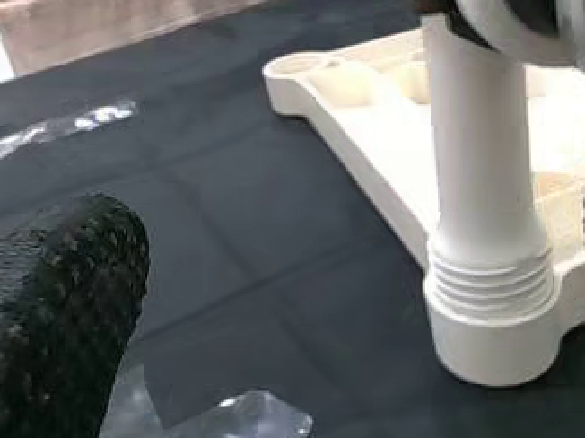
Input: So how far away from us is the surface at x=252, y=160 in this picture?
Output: 52.7 cm.
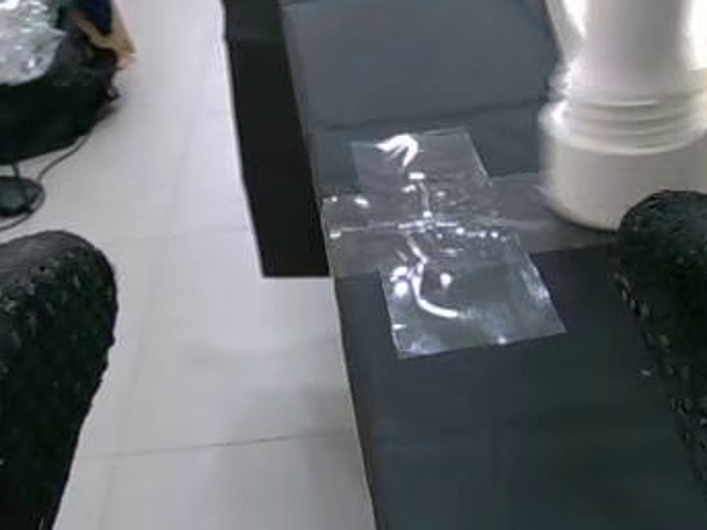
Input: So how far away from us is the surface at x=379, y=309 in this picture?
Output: 29.1 cm.
